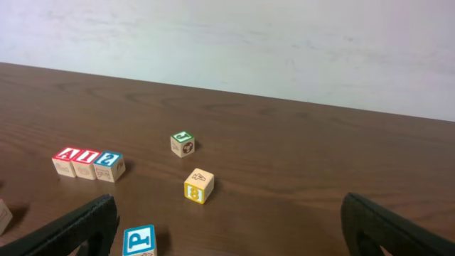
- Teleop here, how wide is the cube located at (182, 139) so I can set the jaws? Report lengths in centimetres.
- About 4.4 centimetres across.
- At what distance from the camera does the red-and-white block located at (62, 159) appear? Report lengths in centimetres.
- Approximately 32.1 centimetres.
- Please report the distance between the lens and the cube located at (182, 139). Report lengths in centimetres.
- Estimated at 38.2 centimetres.
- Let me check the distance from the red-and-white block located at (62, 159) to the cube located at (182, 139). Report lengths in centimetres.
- Around 17.1 centimetres.
